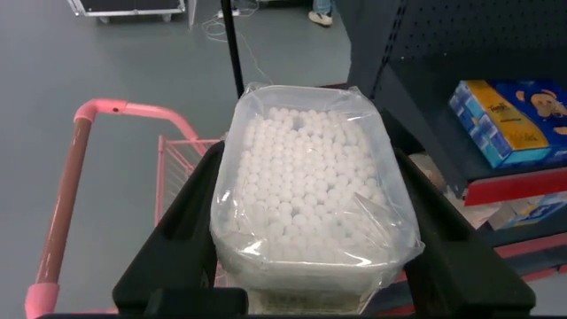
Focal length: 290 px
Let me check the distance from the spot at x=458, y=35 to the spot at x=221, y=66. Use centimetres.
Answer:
Around 171.1 cm, point to point.
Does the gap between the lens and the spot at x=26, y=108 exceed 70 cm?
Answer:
Yes.
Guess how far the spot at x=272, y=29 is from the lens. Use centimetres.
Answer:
It's about 226.6 cm away.
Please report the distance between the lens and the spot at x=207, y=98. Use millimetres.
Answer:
Around 1860 mm.
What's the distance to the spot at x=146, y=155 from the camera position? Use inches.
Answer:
61.9 in from the camera.
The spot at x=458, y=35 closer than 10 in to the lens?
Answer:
No.
